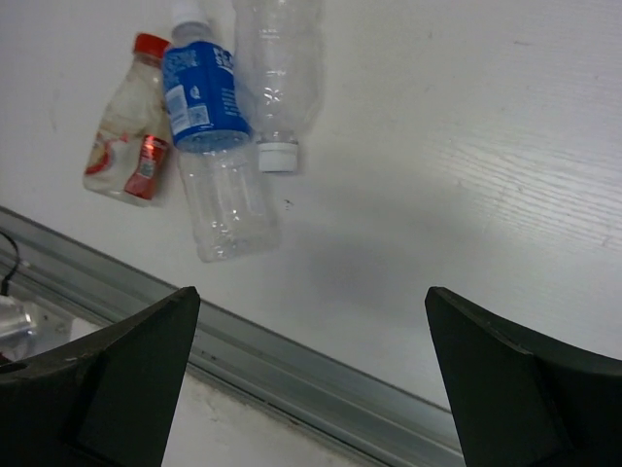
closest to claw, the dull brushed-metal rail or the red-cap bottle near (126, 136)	dull brushed-metal rail
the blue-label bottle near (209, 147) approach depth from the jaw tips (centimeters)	18.2
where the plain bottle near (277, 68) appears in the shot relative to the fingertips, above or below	above
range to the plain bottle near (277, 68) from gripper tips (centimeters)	22.7
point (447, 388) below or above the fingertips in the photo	below
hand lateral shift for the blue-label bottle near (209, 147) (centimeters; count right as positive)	-8.4
